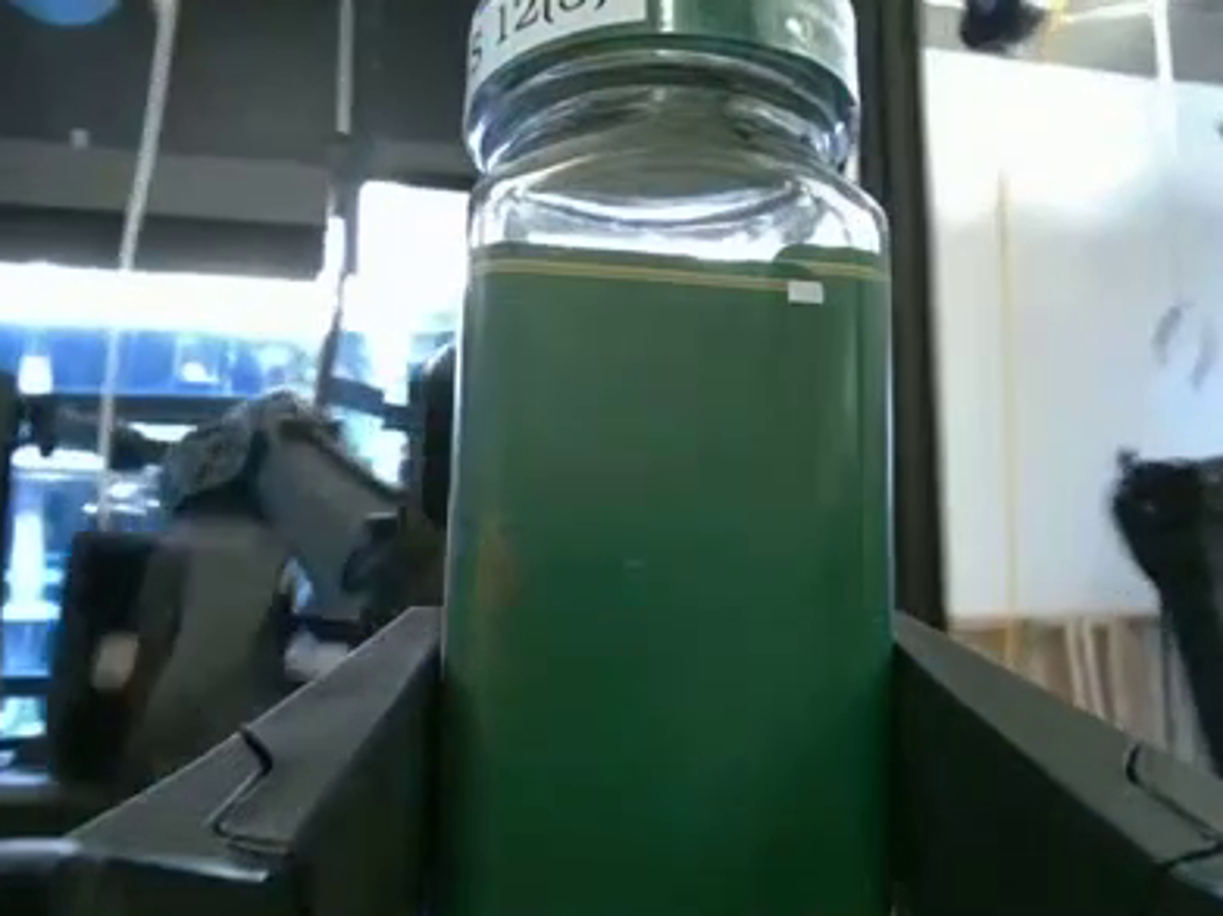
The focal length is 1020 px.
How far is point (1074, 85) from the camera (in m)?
3.42
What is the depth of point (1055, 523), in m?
3.36
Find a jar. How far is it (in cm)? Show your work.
Pixel: (661, 801)
Edges: (453, 475), (885, 480)
Size in pixels = sqrt((885 - 453)**2 + (480 - 475)**2) = 432 px
Real size ~ 4.0 cm
Distance = focal length * real size / size in pixels = 1020 * 4.0 / 432 = 9.4 cm
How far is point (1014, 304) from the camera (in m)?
3.36
